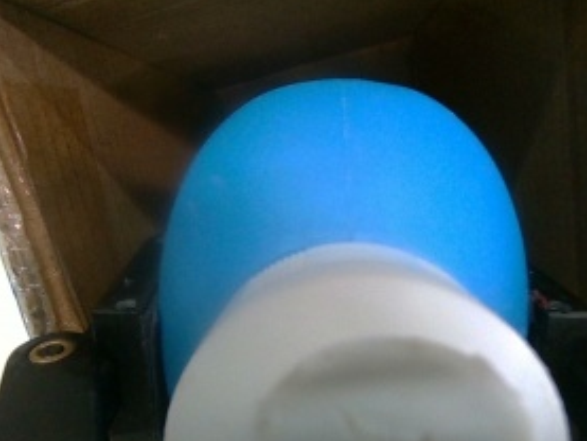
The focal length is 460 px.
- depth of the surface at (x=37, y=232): 7 cm
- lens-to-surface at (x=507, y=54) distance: 11 cm
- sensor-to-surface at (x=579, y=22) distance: 8 cm
